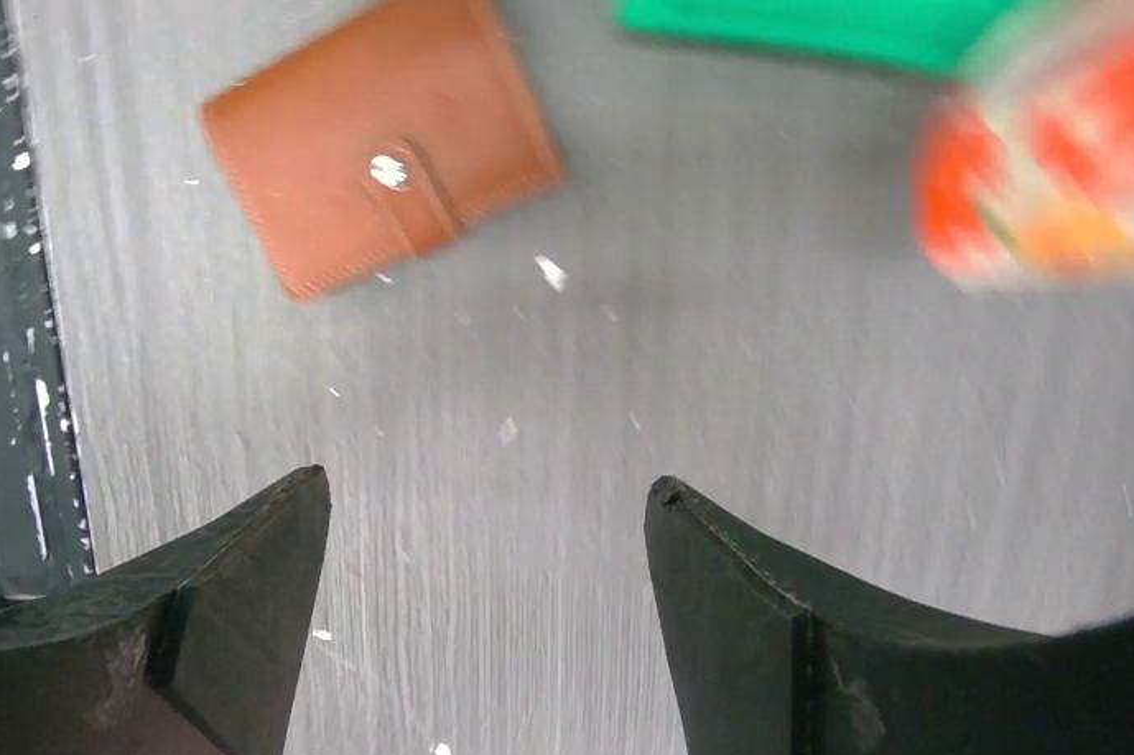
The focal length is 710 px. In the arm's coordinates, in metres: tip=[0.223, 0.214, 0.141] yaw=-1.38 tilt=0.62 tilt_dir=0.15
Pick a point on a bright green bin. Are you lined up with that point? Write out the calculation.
Bright green bin: pixel (915, 41)
Spot straight below the gripper: (479, 363)
Error right in the image: about 0.134 m
Error up in the image: about 0.108 m
Image right, in the arm's axes = (cos(yaw), sin(yaw)) = (cos(-1.38), sin(-1.38)) = (0.190, -0.982)
Image up, in the arm's axes = (-sin(yaw), cos(yaw)) = (0.982, 0.190)
Move = error right * image right + error up * image up = 0.134 * (0.190, -0.982) + 0.108 * (0.982, 0.190) = (0.132, -0.111) m
Target = tip + move = (0.223, 0.214) + (0.132, -0.111) = (0.355, 0.103) m
Distance to move = sqrt(0.132^2 + (-0.111)^2) = 0.172 m
Lined up (within 0.02 m)? 0.172 >= 0.02, so no
